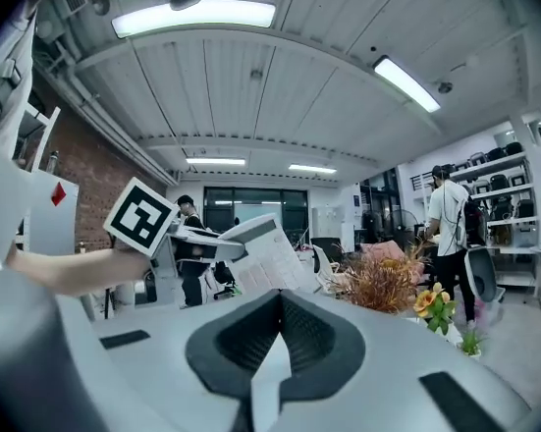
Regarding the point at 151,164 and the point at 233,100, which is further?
the point at 151,164

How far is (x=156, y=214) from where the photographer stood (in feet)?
0.47

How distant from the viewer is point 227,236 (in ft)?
0.78

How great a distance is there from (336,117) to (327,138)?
0.63 meters

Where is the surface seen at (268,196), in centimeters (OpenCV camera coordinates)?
(-6.8, -62.5, 480.4)

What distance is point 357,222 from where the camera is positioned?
185.18 inches

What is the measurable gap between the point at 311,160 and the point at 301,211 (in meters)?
1.82

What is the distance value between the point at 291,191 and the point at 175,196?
146.95 inches

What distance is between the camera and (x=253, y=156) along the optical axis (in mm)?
3477

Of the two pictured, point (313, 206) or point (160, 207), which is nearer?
point (160, 207)

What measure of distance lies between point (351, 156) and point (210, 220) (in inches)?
171.58

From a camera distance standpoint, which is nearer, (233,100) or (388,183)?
(233,100)

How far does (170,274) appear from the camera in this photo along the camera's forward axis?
0.517 ft

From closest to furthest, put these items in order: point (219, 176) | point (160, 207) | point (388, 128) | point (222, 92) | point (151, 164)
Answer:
point (160, 207)
point (222, 92)
point (388, 128)
point (151, 164)
point (219, 176)

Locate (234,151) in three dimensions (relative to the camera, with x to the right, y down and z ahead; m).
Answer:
(-0.840, -1.466, 3.222)

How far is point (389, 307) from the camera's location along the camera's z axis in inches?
8.47

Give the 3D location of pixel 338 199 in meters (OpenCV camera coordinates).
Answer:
(2.329, -0.569, 4.794)

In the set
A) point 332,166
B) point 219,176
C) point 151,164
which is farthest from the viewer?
point 219,176

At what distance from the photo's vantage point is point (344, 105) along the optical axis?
1762mm

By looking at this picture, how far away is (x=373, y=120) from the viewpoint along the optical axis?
193.0 centimetres

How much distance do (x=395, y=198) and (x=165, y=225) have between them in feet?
22.90

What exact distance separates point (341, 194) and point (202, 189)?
4.55 metres

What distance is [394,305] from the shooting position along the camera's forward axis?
20.8 centimetres
